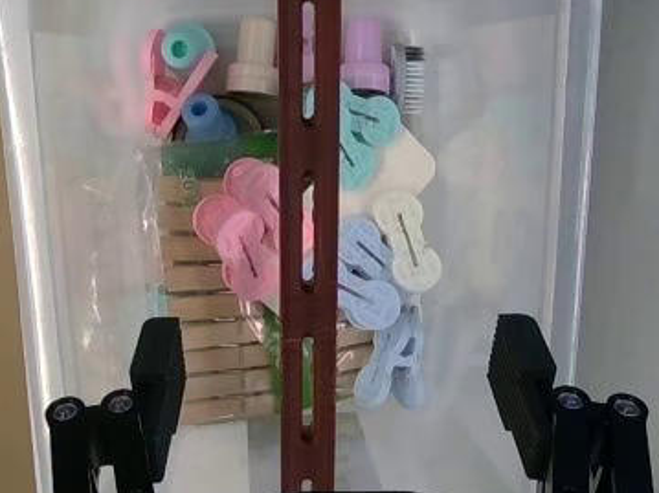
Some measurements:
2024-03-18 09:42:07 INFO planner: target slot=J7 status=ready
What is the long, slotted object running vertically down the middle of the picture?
A dark red bar
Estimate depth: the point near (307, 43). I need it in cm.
Around 20.9 centimetres.
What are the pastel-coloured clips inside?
A clear plastic bin
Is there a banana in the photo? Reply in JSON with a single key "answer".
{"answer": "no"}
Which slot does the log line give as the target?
The target slot is J7.
